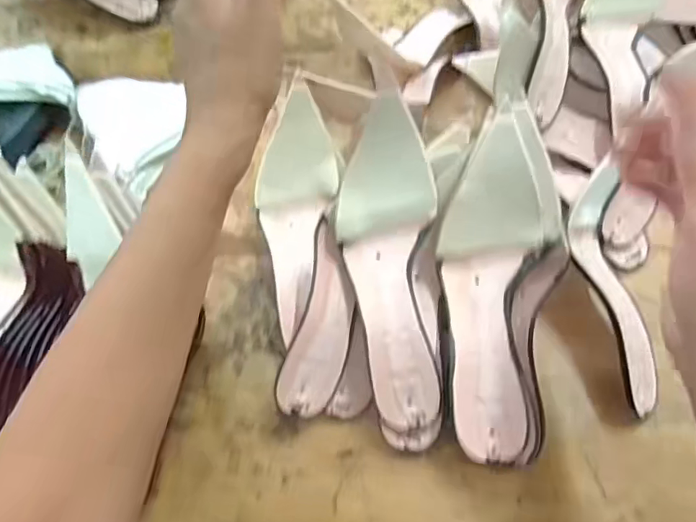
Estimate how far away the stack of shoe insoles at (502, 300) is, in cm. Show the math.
Endpoints: (495, 109), (532, 460)
Real span ≈ 25.0 cm
Apparent span = √((532 − 495)² + (460 − 109)²) = 353 px
Focal length ≈ 520 px
Distance from the camera = focal length × real span ÷ apparent span = 520 × 25.0 ÷ 353 = 36.8 cm
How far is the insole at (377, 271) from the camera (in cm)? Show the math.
Endpoints: (386, 90), (392, 429)
Real span ≈ 24.6 cm
Apparent span = √((392 − 386)² + (429 − 90)²) = 339 px
Distance from the camera = focal length × real span ÷ apparent span = 520 × 24.6 ÷ 339 = 37.7 cm
